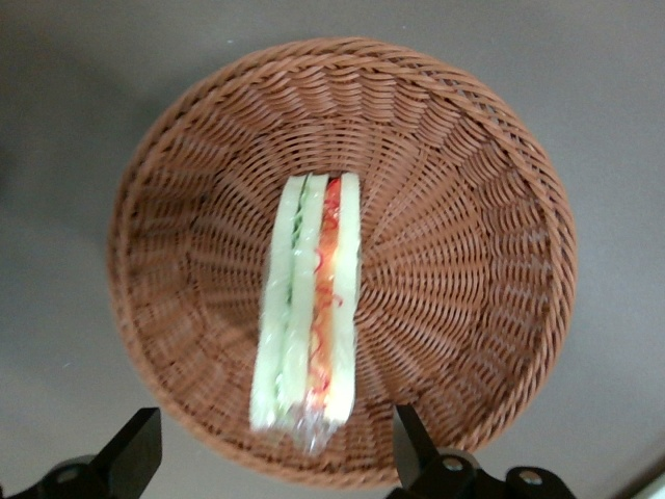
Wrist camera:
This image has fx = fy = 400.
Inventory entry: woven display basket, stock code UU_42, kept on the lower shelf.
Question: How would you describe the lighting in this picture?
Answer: Soft and fairly dim

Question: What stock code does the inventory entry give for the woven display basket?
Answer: UU_42

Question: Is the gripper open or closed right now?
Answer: Open

Question: From the camera, how far is the spot at pixel [62, 453], in cm? Tell me briefly.
Answer: It's roughly 35.5cm from the lens.

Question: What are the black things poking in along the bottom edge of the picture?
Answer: They are the two fingers of the gripper.

